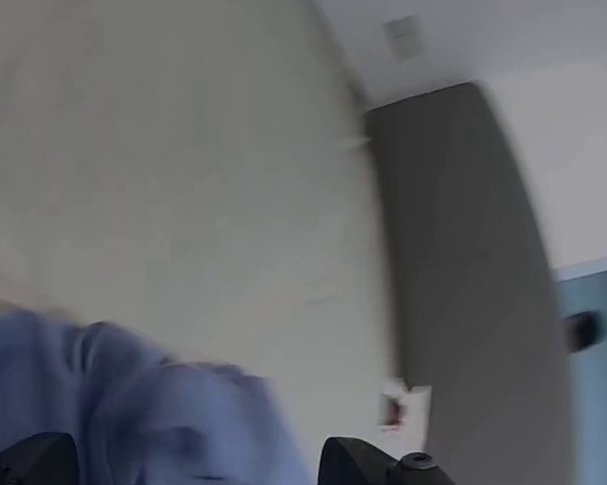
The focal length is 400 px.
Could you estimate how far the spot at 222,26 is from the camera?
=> The camera is 40.8 cm from the spot at 222,26.
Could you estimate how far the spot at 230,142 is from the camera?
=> The camera is 36.4 cm from the spot at 230,142.
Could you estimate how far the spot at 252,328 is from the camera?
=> The camera is 34.3 cm from the spot at 252,328.
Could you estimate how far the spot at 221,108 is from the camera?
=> The camera is 35.7 cm from the spot at 221,108.
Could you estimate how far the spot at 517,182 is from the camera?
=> The camera is 117.4 cm from the spot at 517,182.
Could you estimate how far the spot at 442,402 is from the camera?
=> The camera is 95.0 cm from the spot at 442,402.
